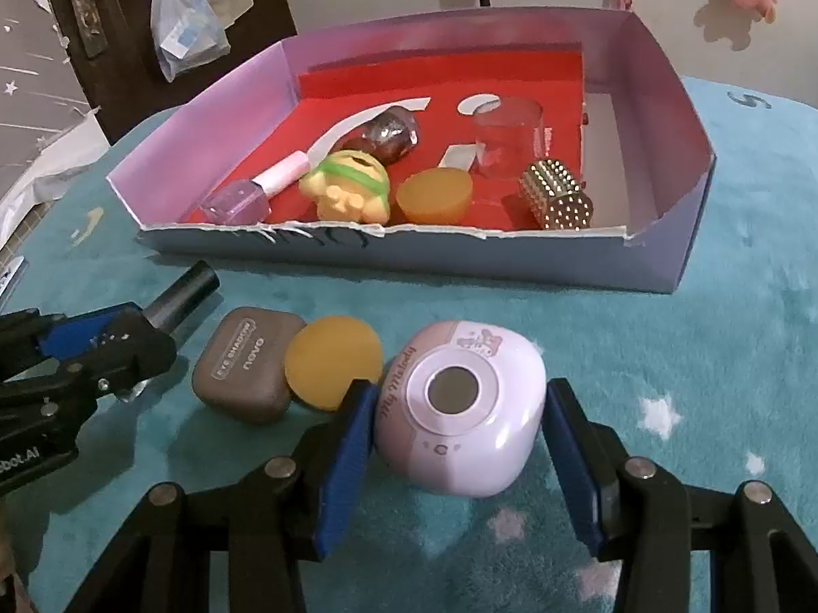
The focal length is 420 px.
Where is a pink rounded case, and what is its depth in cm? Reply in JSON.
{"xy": [457, 410], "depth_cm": 10.4}
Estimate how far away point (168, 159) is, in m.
0.23
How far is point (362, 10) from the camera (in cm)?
110.1
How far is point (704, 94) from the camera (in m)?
0.28
